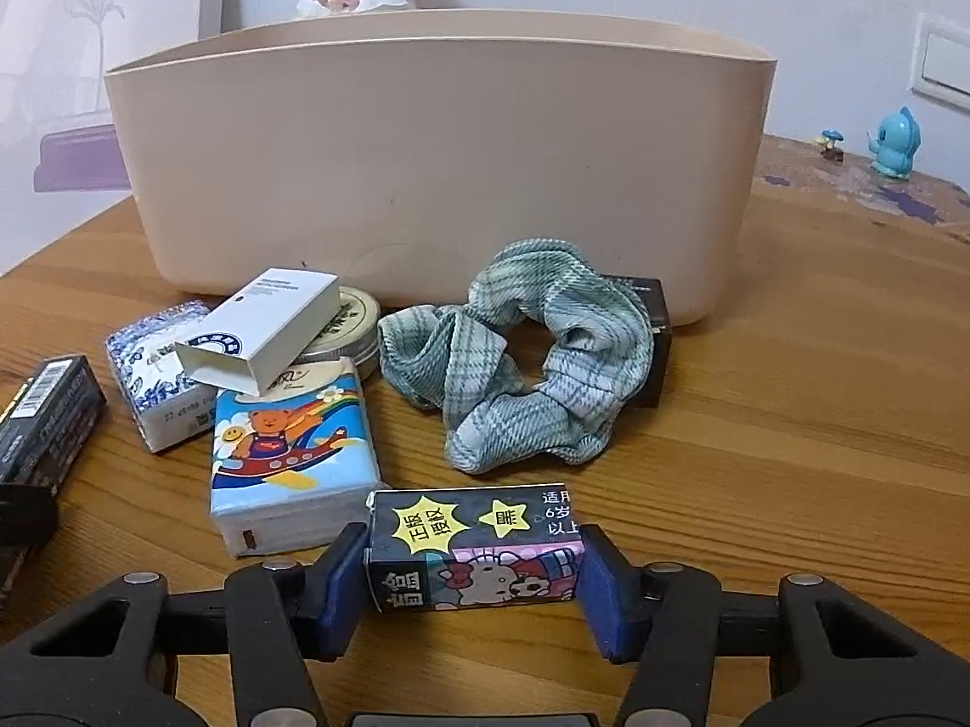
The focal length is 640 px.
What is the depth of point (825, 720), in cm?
5.3
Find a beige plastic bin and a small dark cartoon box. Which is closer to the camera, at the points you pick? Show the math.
Beige plastic bin: pixel (444, 155), depth ~ 21.1 cm
Small dark cartoon box: pixel (479, 546), depth ~ 13.1 cm
Comparison: 13.1 < 21.1
Answer: small dark cartoon box
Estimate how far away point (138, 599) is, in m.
0.080
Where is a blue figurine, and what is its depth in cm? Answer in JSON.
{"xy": [895, 141], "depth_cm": 47.6}
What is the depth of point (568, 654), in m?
0.146
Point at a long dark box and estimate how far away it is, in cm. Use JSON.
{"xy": [28, 442], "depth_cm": 17.2}
